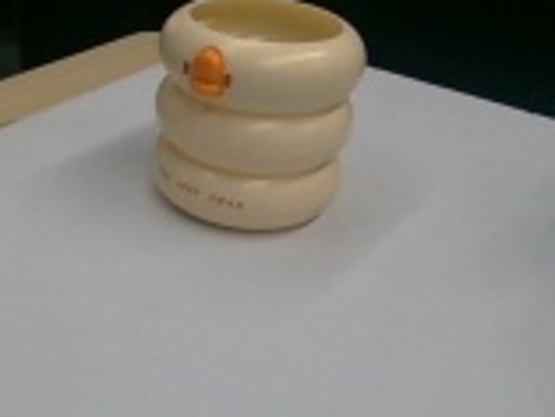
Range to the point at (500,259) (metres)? It's roughly 0.409 metres from the lens.
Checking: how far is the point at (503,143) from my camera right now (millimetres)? Maybe 541 millimetres.
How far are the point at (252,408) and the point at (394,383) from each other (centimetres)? Just about 6.1 centimetres.
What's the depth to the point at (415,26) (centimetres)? Approximately 88.7 centimetres.
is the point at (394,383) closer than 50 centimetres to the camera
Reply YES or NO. YES
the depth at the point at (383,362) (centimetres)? I'd say 32.3 centimetres.
